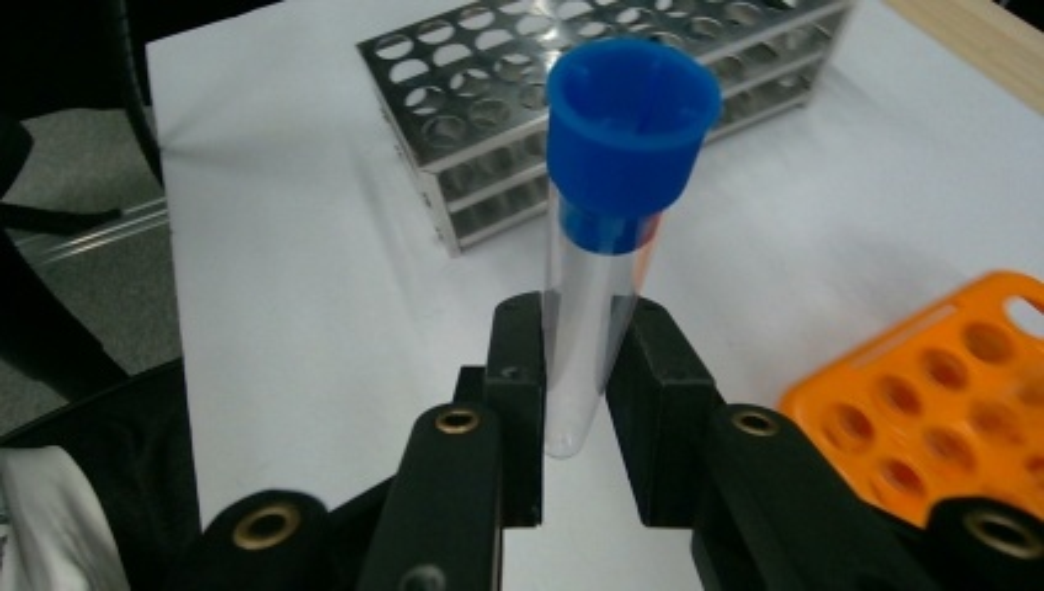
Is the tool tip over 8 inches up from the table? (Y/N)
N
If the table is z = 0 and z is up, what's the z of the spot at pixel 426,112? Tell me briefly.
Its height is 2.9 inches.
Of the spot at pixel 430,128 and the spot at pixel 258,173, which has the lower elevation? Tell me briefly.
The spot at pixel 258,173 is lower.
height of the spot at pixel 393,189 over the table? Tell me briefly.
Its height is 0.0 inches.
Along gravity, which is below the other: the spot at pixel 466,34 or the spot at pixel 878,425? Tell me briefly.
It's the spot at pixel 878,425.
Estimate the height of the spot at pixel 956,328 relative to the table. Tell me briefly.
Its height is 1.9 inches.
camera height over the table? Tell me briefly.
It's 9.6 inches up.
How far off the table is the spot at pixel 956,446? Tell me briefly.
Its height is 1.9 inches.
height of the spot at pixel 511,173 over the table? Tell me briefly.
It's 1.7 inches up.
